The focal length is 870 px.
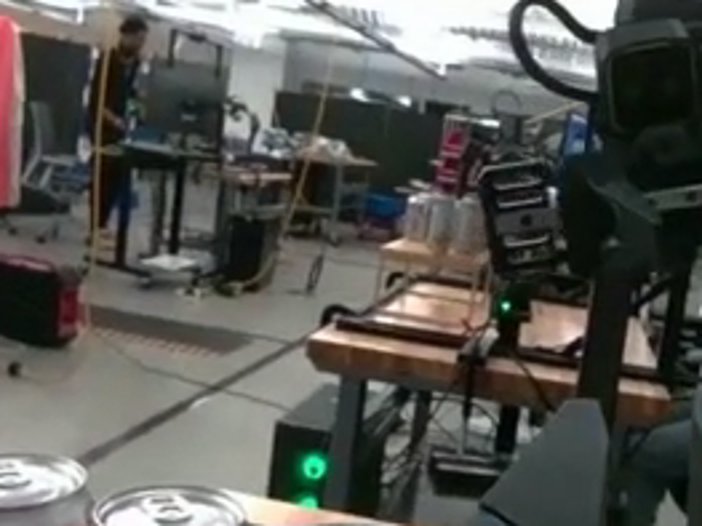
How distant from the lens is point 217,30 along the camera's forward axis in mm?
5905

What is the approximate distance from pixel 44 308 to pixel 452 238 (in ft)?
9.346

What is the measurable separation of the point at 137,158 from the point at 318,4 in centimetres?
152.9

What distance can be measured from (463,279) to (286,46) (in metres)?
3.829

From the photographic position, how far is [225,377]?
432.6 cm

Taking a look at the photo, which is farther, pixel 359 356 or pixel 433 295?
pixel 433 295

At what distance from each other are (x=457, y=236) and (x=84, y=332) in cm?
303.3

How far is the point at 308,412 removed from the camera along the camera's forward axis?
2.380 m

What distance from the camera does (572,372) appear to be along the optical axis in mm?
1775

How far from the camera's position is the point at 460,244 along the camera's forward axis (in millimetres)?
2397

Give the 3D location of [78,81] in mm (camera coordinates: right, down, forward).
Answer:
(-1680, -1149, 5965)

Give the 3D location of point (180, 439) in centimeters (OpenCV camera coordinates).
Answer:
(-64.0, 68.5, 352.3)

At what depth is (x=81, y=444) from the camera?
339.4 cm

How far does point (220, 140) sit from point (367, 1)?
131.4 cm

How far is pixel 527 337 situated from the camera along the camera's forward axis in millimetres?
1972

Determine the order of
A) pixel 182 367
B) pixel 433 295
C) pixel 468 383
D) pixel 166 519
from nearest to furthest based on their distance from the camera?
pixel 166 519 → pixel 468 383 → pixel 433 295 → pixel 182 367

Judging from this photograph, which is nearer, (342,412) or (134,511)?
(134,511)

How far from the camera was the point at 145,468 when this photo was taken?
323.9 cm

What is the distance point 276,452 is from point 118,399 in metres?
1.733

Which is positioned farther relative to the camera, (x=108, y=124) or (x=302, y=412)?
(x=108, y=124)

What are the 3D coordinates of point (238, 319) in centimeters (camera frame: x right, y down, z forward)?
(-64.0, 33.9, 540.7)

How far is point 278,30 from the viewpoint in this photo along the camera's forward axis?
231.98 inches

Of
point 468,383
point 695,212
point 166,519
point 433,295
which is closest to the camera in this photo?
point 166,519
